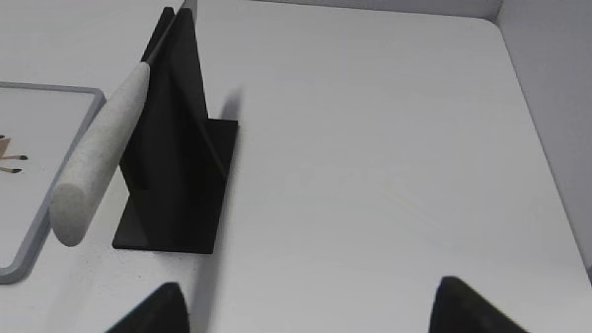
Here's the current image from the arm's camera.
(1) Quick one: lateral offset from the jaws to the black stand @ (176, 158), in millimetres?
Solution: left 98
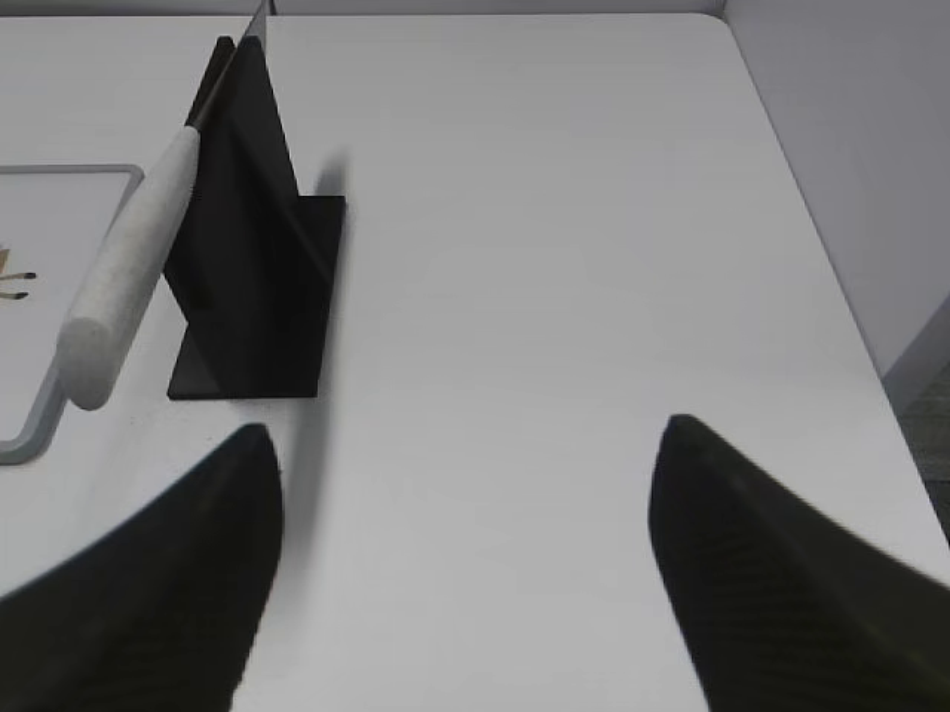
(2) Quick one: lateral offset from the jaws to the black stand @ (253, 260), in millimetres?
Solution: left 106
